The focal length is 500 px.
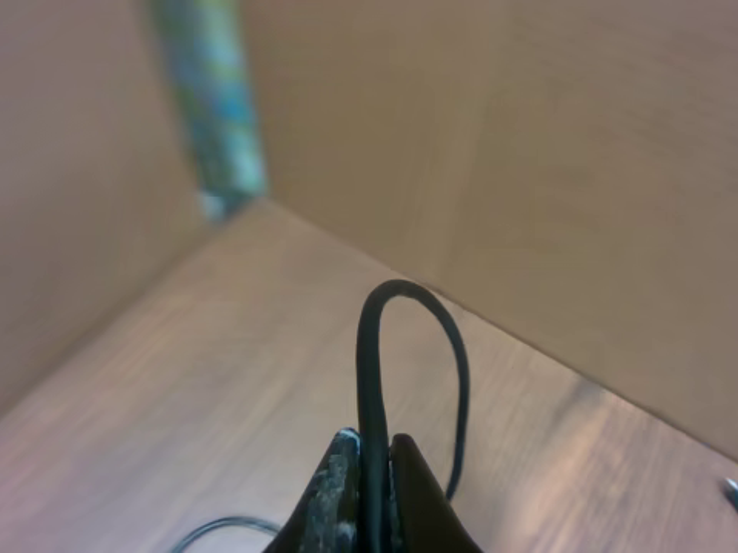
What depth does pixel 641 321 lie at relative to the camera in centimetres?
35.8

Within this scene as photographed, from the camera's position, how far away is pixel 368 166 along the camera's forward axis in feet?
1.351

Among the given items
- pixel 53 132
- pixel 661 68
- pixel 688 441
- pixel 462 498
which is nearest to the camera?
pixel 661 68

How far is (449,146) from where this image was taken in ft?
1.131

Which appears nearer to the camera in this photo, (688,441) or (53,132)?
(53,132)

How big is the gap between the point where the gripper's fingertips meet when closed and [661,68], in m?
0.236

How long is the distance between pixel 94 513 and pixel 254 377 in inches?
5.80

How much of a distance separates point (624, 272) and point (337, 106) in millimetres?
241

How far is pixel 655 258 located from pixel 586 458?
0.180 m

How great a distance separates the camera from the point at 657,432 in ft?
1.340

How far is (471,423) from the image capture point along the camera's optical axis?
0.411 m

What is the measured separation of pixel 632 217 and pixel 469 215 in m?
0.119

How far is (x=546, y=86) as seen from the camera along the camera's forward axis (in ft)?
0.892

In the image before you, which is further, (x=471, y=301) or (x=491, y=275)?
(x=471, y=301)

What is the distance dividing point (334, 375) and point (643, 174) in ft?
0.922

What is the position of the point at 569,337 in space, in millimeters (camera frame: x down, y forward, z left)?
(52, 419, -171)

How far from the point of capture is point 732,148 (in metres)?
0.238

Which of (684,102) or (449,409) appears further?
(449,409)

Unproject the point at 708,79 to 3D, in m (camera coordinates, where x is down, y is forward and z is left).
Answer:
(-0.092, 0.223, -0.157)

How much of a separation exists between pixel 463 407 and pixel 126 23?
0.378 metres

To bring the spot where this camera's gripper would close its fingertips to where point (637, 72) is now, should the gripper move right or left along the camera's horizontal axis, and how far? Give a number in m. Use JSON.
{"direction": "right", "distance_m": 0.130}

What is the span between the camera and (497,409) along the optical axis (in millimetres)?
418

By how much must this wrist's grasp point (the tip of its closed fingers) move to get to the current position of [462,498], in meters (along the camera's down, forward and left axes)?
(0.135, 0.282, -0.068)

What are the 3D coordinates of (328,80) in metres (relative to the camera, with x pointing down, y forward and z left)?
(-0.145, 0.369, 0.030)

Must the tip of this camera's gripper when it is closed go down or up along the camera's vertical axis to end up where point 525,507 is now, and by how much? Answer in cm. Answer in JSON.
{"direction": "down", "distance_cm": 14.2}

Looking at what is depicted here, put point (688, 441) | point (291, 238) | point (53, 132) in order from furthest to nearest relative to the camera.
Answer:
1. point (291, 238)
2. point (688, 441)
3. point (53, 132)

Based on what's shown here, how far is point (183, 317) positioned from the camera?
1.508 feet
